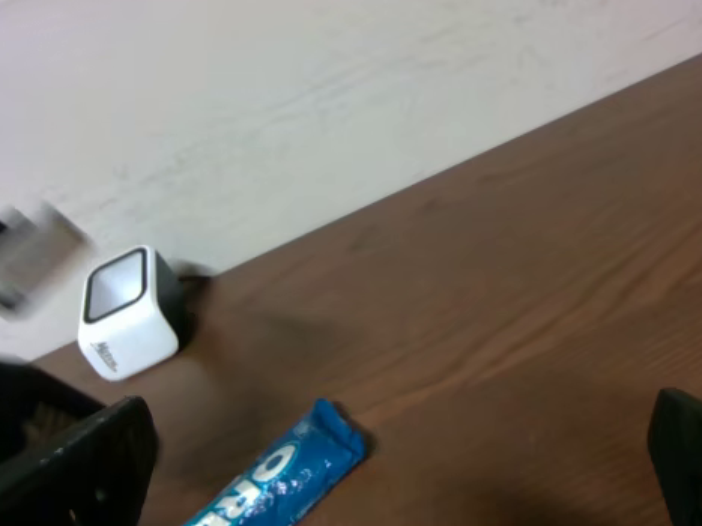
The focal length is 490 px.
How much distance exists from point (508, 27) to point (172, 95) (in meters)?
0.385

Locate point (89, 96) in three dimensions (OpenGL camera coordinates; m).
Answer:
(-0.276, 0.177, -0.541)

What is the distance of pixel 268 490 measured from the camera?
283 millimetres

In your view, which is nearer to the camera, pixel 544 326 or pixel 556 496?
pixel 556 496

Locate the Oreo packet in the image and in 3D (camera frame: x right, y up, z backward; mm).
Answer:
(287, 472), at (-36, -122, -288)

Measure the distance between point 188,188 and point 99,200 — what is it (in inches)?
3.96

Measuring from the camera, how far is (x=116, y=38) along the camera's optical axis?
0.518 metres

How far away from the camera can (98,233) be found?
0.609 meters

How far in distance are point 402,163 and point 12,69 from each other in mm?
420

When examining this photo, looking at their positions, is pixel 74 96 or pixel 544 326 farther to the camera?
pixel 74 96

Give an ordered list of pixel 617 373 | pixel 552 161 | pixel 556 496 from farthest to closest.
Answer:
pixel 552 161, pixel 617 373, pixel 556 496

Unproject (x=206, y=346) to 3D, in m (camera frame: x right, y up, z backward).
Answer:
(-0.145, -0.085, -0.511)

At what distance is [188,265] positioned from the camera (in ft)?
2.100

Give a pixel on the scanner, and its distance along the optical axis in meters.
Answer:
[128, 311], 0.498 meters

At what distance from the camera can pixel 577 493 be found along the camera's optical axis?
228 mm

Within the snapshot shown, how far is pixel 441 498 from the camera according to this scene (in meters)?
0.261

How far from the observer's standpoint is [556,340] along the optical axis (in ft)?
1.024

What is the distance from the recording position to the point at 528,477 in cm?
24.7

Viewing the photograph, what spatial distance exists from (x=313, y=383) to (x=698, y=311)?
273mm
